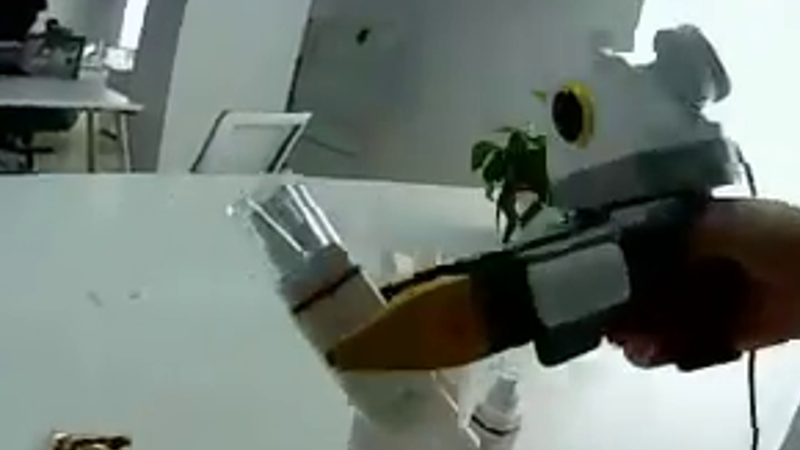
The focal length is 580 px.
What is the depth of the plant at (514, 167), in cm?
121.9
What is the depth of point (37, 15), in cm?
301.7
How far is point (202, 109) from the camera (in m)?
2.720
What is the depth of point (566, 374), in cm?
69.0
